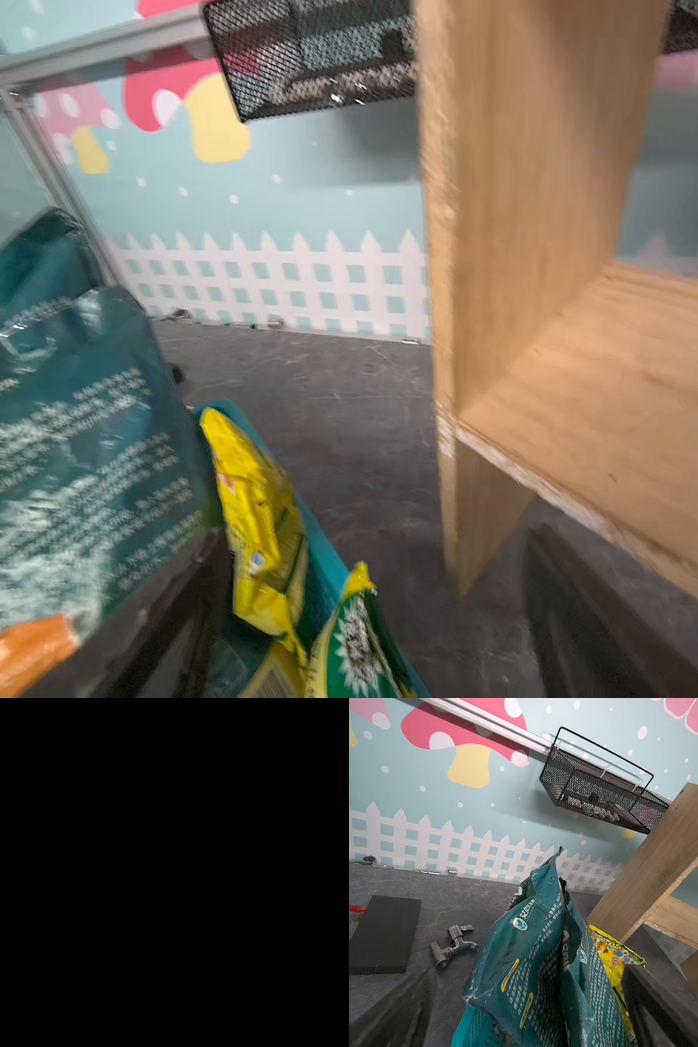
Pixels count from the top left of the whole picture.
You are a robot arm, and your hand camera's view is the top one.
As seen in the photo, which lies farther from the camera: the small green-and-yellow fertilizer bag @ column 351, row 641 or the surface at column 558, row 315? the surface at column 558, row 315
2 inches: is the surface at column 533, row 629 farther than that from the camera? yes
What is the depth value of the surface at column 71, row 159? 69.9 centimetres
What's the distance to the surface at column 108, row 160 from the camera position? 67.3 centimetres
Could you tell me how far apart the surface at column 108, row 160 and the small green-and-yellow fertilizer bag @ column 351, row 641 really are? 75.7 centimetres
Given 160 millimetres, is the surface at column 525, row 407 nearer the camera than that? no
